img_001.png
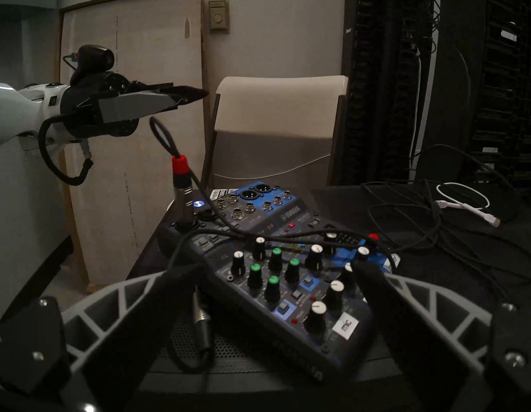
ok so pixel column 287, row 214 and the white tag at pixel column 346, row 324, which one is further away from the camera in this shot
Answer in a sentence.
Pixel column 287, row 214 sits farther back.

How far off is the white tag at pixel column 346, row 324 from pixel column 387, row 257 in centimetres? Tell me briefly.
Around 8.7 cm, point to point.

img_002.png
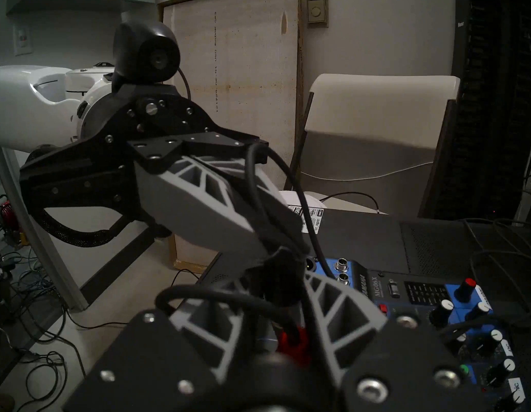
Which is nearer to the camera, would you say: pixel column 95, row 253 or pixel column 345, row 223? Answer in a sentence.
The closer one is pixel column 345, row 223.

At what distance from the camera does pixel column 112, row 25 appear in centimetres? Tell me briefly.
Somewhere near 98.6 cm.

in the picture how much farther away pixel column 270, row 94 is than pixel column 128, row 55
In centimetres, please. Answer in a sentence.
Pixel column 270, row 94 is 80.1 cm farther back.

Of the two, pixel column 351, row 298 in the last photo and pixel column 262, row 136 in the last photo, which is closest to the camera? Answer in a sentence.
It looks like pixel column 351, row 298 in the last photo is nearer.

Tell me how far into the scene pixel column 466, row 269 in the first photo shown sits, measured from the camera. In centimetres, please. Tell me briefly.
Close to 24.3 cm.

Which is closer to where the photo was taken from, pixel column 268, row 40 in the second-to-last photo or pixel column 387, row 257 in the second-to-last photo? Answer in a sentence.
Pixel column 387, row 257 in the second-to-last photo sits closer.

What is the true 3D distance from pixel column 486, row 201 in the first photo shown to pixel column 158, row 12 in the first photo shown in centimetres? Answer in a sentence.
I'd say 118.7 cm.

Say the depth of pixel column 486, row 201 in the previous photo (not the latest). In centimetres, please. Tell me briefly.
38.2 cm or so.

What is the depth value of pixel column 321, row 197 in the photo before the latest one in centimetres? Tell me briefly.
Maybe 40.5 cm.

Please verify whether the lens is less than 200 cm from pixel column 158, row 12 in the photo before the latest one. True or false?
true

